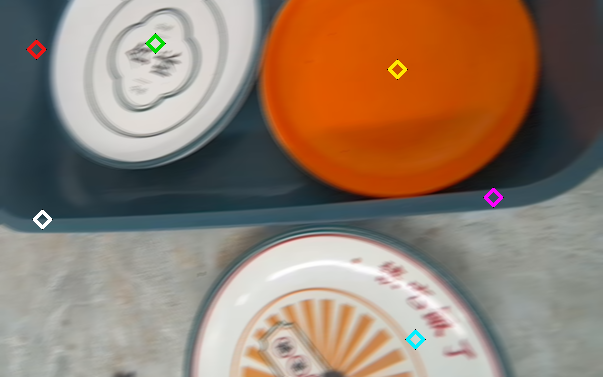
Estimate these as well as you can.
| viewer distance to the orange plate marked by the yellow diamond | 261 millimetres |
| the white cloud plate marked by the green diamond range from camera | 281 millimetres |
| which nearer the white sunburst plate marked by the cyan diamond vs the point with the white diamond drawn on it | the point with the white diamond drawn on it |
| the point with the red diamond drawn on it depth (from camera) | 275 millimetres |
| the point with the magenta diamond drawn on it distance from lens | 191 millimetres |
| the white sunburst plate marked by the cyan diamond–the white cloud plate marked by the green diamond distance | 254 millimetres |
